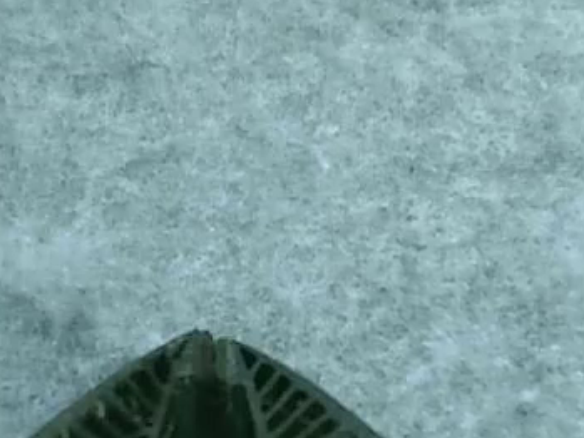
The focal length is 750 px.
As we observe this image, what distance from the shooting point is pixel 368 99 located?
0.170 m

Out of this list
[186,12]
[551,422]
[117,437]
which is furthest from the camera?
[186,12]

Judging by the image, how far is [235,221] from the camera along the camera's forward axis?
159 millimetres

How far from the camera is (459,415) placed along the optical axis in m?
0.151

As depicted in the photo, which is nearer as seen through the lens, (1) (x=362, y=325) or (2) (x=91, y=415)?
(2) (x=91, y=415)

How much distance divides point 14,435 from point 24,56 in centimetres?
8.2

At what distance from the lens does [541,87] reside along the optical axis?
174mm

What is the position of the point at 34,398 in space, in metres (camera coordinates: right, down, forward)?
(-0.050, 0.035, 0.145)

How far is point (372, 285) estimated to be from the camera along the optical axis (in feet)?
0.517

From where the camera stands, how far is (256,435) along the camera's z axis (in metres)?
0.102

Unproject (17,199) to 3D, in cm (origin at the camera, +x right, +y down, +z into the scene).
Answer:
(-5.8, -0.4, 15.7)

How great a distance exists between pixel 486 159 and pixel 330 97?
0.037 meters

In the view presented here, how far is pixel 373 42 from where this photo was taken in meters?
0.175

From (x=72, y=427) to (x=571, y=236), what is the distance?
112mm

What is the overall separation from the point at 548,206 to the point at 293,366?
65 millimetres

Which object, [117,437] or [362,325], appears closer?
[117,437]

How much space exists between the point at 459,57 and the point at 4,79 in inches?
4.05

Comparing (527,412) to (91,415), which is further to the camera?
(527,412)

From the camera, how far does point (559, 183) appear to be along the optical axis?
0.549 ft

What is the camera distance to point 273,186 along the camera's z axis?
6.38 inches

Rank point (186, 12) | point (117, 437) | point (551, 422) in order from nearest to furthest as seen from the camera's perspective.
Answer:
point (117, 437)
point (551, 422)
point (186, 12)

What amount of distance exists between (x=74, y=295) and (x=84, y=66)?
0.171 feet

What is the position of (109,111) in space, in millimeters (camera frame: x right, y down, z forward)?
(-40, -24, 164)
